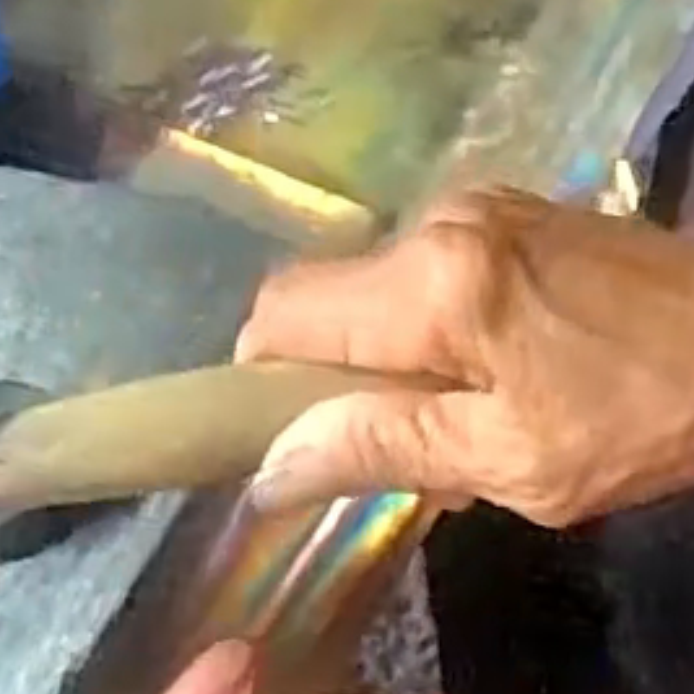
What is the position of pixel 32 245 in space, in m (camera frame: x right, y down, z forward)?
(-0.083, -0.028, 0.402)

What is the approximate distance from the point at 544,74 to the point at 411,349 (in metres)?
0.264

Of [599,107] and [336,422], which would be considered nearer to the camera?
[336,422]

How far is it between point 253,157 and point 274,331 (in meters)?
0.211

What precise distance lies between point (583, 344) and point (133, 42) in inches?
11.90

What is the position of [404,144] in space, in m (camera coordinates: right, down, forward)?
(0.019, -0.068, 0.486)

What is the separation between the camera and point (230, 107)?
0.505 m

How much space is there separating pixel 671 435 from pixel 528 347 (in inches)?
1.20

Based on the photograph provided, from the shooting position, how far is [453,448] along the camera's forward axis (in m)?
0.272

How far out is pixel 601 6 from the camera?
533 mm

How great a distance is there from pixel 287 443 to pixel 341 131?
22.7 centimetres

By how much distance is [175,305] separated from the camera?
15.01 inches

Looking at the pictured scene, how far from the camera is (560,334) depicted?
260 millimetres

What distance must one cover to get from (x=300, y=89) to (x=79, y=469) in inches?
9.88

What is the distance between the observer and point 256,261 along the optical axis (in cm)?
39.4

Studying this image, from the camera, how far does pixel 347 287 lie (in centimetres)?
27.7

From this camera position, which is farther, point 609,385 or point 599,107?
point 599,107

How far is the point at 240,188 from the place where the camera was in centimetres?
47.3

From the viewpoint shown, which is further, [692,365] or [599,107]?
[599,107]

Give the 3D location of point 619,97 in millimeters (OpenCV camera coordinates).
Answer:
(100, -92, 526)

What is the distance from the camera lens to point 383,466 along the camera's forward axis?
27.8cm
